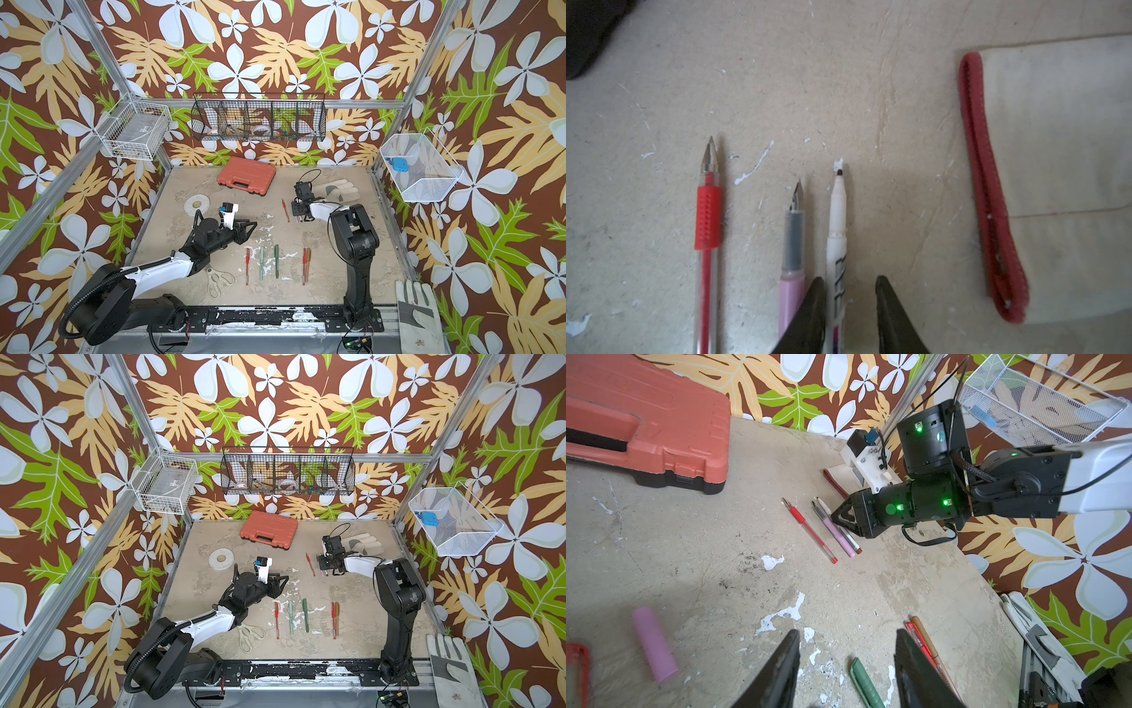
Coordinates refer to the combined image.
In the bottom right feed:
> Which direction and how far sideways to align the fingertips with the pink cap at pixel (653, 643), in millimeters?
151 mm to the left
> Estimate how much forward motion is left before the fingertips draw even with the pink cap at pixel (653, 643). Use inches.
1.6 in
